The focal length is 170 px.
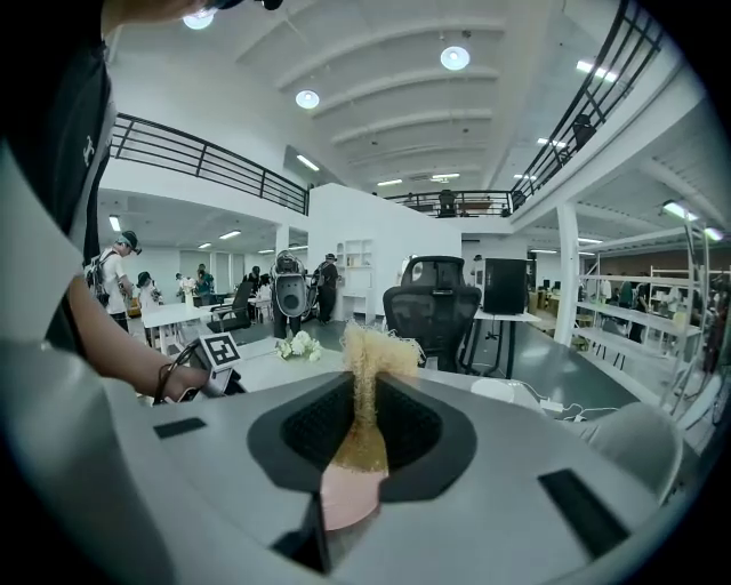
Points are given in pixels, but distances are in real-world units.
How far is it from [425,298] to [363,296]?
3012 millimetres

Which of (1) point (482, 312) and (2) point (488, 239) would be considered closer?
(1) point (482, 312)

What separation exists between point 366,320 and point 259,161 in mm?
4355

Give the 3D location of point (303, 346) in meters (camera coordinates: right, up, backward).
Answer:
(-0.243, -0.234, -0.633)

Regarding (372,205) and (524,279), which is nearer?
(524,279)

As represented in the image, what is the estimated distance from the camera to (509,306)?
1179 millimetres

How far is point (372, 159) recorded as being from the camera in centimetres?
534.4

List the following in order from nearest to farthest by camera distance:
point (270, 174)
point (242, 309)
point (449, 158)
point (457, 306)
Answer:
point (457, 306), point (242, 309), point (270, 174), point (449, 158)

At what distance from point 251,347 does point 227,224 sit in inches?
161.45

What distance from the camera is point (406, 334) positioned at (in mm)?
828

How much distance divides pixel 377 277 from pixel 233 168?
3.848m

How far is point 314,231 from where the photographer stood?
4.234 metres

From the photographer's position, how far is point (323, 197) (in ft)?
13.498

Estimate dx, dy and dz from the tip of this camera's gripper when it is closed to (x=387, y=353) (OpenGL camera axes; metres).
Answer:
(0.022, 0.010, -0.001)

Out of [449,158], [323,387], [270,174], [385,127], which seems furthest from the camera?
[449,158]

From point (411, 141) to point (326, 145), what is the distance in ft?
9.092

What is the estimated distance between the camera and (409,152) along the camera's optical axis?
481.8cm

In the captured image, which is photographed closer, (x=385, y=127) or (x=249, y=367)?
(x=249, y=367)

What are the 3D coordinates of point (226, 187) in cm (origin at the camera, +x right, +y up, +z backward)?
(-260.9, 187.3, -244.1)

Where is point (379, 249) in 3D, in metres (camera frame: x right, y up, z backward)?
(0.319, 0.832, -3.730)

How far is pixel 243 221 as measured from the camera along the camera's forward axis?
10.698 ft

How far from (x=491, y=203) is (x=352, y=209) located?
395.0 cm

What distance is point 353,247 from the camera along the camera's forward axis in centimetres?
390.2

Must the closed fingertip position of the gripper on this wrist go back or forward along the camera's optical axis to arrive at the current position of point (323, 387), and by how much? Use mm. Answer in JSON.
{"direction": "back", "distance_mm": 26}

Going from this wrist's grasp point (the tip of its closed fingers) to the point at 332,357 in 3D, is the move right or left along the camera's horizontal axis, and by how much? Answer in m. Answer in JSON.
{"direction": "left", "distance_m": 0.128}

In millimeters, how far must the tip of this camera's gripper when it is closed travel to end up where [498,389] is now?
414

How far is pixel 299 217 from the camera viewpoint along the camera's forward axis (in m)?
4.238
